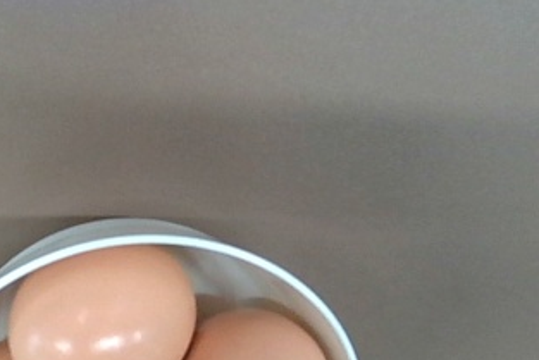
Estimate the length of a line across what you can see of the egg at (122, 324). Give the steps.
Physical span: about 4.4 cm
Edges: (13, 352), (195, 306)
Span in pixels = sqrt((195 - 13)^2 + (352 - 306)^2) = 188 px
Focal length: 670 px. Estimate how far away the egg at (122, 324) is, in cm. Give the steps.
Depth = focal length * physical span / span in pixels = 670 * 4.4 / 188 = 15.7 cm
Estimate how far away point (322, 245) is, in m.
0.205
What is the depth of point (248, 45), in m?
0.177
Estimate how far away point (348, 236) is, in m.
0.205
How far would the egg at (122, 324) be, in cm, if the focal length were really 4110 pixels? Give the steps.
Depth = focal length * physical span / span in pixels = 4110 * 4.4 / 188 = 96.2 cm
